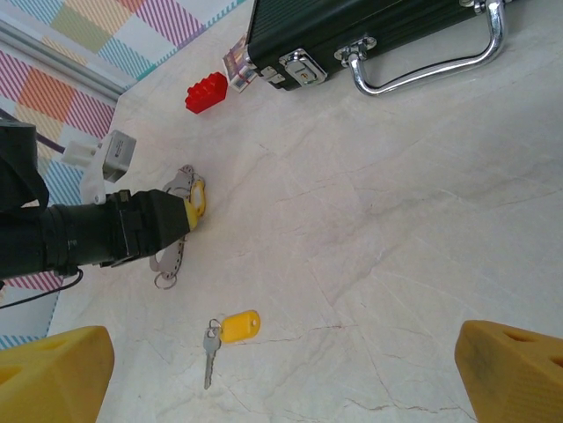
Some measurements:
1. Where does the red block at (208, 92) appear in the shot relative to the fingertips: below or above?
above
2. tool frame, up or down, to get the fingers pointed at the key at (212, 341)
down
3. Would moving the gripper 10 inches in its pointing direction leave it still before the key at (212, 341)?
no
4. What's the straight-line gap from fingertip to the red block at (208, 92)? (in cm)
~41.2 centimetres
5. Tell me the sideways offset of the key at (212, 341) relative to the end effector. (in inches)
2.5 inches left
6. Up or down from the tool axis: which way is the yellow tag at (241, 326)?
down
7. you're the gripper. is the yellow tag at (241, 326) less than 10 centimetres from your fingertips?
no
